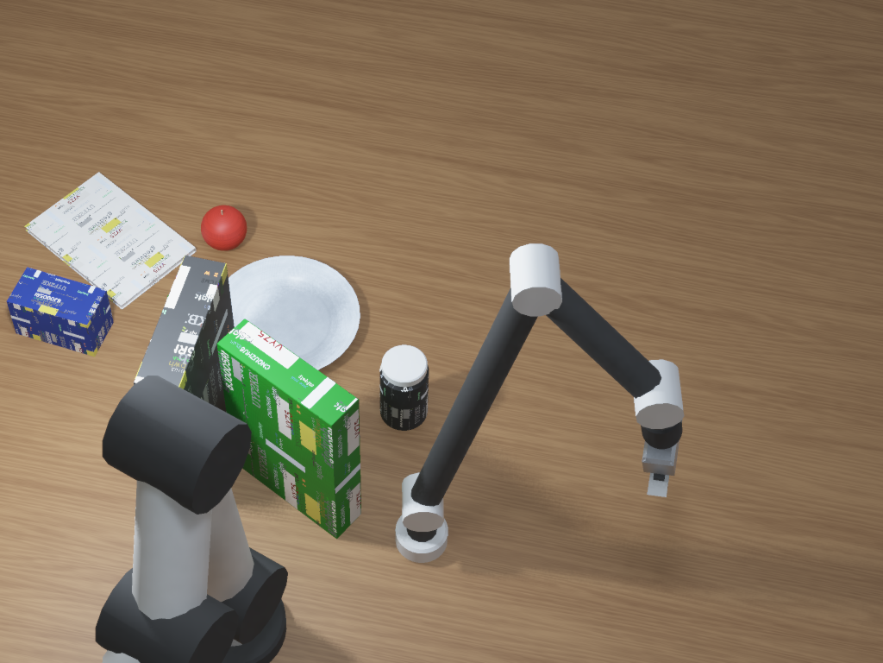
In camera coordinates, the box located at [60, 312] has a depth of 248 cm.
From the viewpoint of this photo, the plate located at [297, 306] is 259 cm away.
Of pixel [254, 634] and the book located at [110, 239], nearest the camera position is pixel [254, 634].
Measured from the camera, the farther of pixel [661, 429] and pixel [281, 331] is pixel [281, 331].
